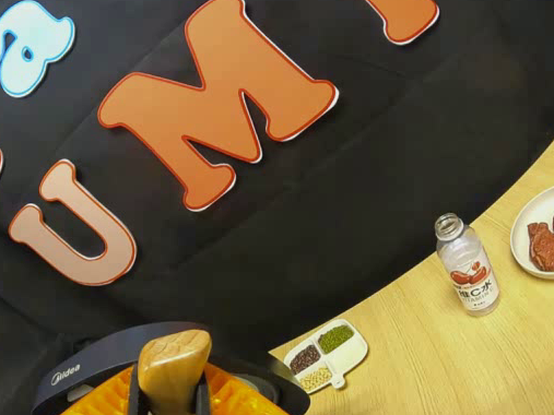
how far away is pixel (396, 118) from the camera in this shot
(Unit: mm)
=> Approximately 616mm.
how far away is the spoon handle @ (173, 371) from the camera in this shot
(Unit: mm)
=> Approximately 107mm.
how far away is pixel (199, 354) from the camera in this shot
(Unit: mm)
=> Approximately 112mm.
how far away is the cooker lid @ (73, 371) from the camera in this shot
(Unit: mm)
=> Approximately 197mm.
